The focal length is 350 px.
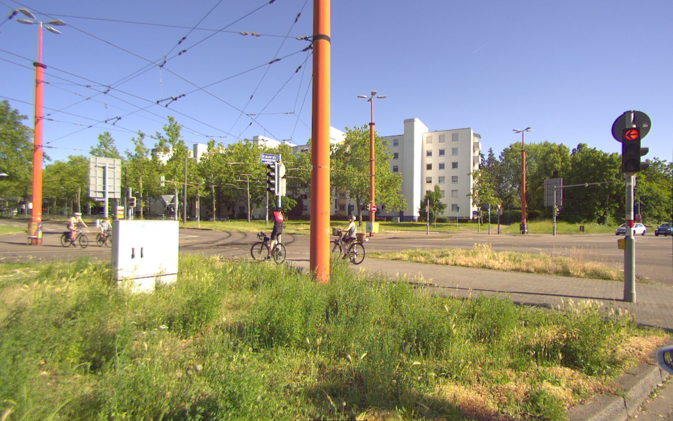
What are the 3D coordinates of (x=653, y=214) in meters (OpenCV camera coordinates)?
(59.62, 0.31, 65.45)

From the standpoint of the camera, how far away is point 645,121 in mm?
6566

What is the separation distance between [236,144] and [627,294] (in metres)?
53.9

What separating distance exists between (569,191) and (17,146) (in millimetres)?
96627

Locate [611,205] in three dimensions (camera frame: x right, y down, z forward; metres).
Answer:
(52.25, -1.46, 66.30)

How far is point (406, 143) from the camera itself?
233ft

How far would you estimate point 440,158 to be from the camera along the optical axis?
72.0 m

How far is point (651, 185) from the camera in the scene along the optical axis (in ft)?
202

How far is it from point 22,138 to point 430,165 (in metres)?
72.8

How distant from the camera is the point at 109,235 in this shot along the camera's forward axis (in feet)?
21.5

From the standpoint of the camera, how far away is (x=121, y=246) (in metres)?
6.51

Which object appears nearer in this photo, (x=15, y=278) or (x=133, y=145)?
(x=15, y=278)

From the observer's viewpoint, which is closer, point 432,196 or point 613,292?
point 613,292

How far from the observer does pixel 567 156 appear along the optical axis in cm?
7425

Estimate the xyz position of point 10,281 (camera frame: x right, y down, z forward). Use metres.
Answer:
(-6.83, 1.37, 7.17)

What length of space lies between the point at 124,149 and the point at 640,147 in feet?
188

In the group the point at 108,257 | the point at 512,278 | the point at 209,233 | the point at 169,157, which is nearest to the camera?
the point at 108,257

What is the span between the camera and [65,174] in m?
61.4

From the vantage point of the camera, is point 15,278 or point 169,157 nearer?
point 15,278

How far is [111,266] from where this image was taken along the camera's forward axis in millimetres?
6399

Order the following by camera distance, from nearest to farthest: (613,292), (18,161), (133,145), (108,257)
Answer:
1. (108,257)
2. (613,292)
3. (133,145)
4. (18,161)

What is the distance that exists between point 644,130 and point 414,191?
64.9m

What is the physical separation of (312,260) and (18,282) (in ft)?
20.3
